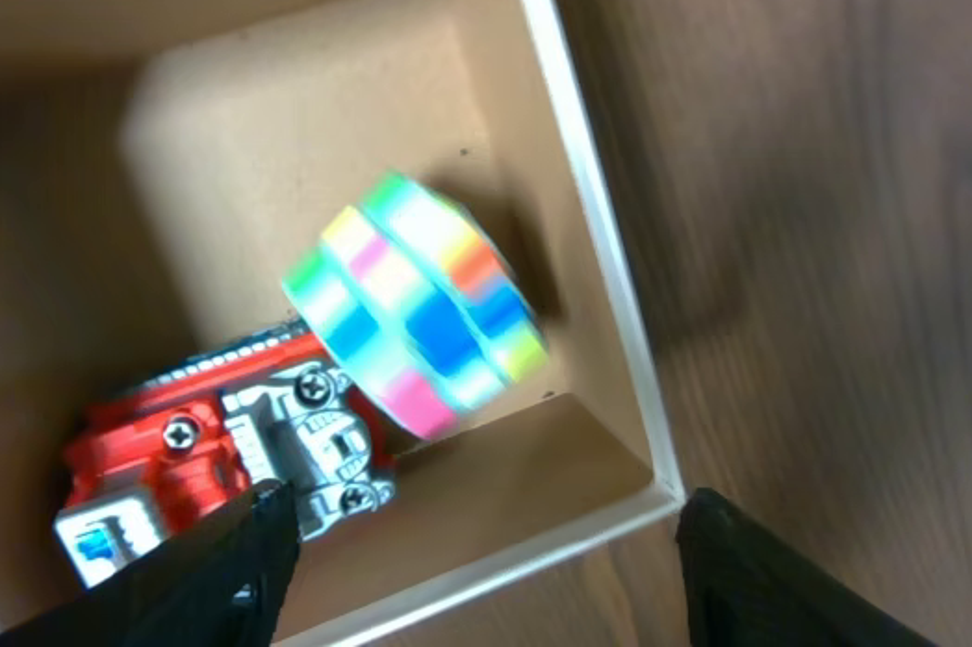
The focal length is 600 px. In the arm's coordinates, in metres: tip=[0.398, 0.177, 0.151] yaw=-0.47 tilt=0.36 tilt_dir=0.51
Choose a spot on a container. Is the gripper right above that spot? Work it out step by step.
Container: pixel (149, 121)
Going straight down, the gripper lands at: (426, 395)
Gap right in the image ≈ -0.093 m
Gap up in the image ≈ 0.086 m
Image right, in the arm's axes = (cos(yaw), sin(yaw)) = (cos(-0.47), sin(-0.47)) = (0.892, -0.453)
Image up, in the arm's axes = (-sin(yaw), cos(yaw)) = (0.453, 0.892)
Move = gap right × image right + gap up × image up = -0.093 × (0.892, -0.453) + 0.086 × (0.453, 0.892) = (-0.044, 0.119) m
Target = tip + move = (0.398, 0.177) + (-0.044, 0.119) = (0.354, 0.296) m
Distance to move = √((-0.044)² + 0.119²) = 0.127 m
Lined up (within 0.02 m)? 0.127 ≥ 0.02, so no
